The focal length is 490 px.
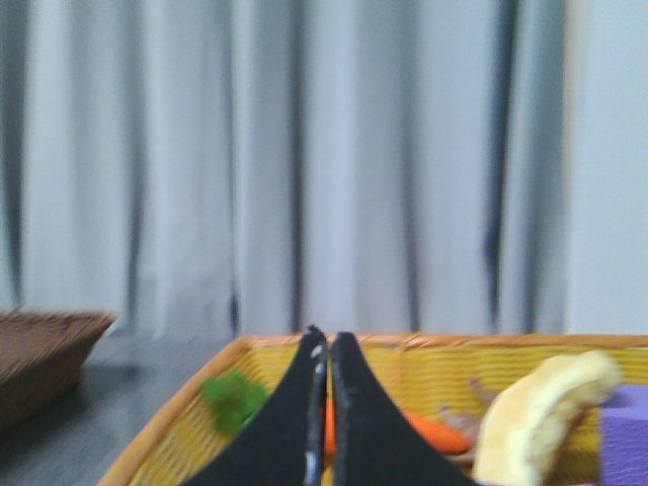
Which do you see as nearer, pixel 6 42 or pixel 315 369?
pixel 315 369

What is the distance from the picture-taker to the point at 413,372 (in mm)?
433

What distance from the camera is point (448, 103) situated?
0.617m

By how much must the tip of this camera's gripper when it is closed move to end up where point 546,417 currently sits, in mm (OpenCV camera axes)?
(134, 83, 192)

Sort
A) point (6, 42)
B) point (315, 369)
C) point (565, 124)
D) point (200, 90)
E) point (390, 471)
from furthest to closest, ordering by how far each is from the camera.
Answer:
point (6, 42) → point (200, 90) → point (565, 124) → point (315, 369) → point (390, 471)

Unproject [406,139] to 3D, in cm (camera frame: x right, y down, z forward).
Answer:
(10.1, -12.0, 63.7)

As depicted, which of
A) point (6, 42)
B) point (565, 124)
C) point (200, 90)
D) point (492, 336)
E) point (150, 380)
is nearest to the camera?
point (492, 336)

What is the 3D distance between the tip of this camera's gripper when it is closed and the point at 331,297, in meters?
0.552

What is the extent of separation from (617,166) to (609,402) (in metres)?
0.356

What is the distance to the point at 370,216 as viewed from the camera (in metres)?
0.638

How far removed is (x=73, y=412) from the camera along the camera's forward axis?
469mm

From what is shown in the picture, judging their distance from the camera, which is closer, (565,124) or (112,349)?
(565,124)

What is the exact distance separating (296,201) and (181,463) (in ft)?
1.365

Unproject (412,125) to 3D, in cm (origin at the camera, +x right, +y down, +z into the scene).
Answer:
(10.8, -13.7, 63.4)

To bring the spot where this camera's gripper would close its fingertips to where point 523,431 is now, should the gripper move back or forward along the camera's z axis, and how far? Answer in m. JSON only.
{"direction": "forward", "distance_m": 0.193}

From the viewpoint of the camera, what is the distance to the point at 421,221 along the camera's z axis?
0.645 metres

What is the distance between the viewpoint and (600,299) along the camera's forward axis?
598 millimetres

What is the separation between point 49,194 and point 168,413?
1.700 feet

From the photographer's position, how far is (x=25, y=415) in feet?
1.451

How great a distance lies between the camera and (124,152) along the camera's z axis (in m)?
0.698

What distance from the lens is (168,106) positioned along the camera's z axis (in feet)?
2.150

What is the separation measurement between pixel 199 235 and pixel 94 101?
0.788 ft

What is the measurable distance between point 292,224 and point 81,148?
12.40 inches

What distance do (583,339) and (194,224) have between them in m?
0.472

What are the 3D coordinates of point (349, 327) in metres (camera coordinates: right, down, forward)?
(0.029, 0.126, 0.659)

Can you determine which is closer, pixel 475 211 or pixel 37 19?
pixel 475 211

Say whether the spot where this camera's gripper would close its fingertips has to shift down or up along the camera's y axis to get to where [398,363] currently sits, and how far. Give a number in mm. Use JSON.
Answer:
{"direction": "down", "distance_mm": 84}
